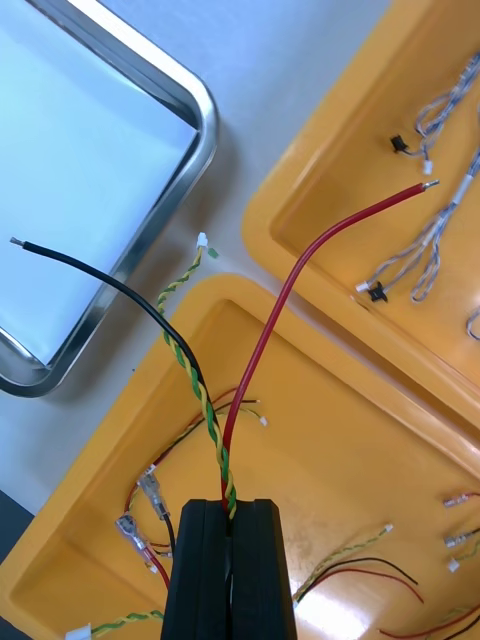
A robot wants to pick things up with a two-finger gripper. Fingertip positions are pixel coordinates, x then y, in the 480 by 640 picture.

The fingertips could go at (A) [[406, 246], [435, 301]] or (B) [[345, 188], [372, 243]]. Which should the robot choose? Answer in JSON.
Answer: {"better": "B", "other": "misses"}

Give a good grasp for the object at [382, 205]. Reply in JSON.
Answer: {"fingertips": [[338, 193], [366, 244]]}

